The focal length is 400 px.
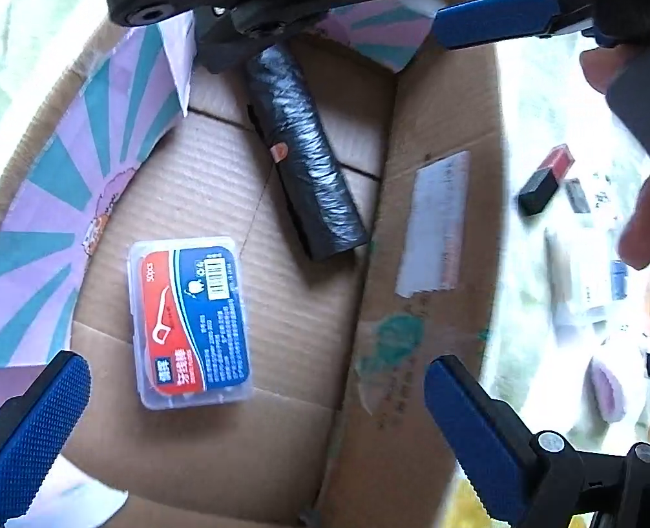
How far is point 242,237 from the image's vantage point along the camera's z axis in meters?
0.21

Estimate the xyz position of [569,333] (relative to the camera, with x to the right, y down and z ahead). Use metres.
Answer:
(0.206, 0.058, 0.283)

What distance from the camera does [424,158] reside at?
0.20 metres

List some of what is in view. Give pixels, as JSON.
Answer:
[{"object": "open cardboard box", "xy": [427, 249]}]

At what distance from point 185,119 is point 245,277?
97 millimetres

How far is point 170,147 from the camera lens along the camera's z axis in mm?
202

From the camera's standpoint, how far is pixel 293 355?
8.26 inches

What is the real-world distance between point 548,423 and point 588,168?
8.99 inches

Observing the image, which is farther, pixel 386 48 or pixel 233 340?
pixel 386 48

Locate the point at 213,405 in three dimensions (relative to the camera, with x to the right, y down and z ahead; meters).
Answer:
(-0.055, 0.074, 0.190)

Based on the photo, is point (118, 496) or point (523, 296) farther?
point (523, 296)

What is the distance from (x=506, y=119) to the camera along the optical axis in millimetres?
148

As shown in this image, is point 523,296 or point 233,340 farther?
point 523,296

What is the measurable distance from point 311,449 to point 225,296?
9.9 cm

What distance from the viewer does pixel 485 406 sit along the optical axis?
8.9 centimetres

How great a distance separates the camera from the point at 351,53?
0.25 meters

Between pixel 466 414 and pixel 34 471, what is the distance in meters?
0.11

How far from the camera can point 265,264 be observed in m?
0.21
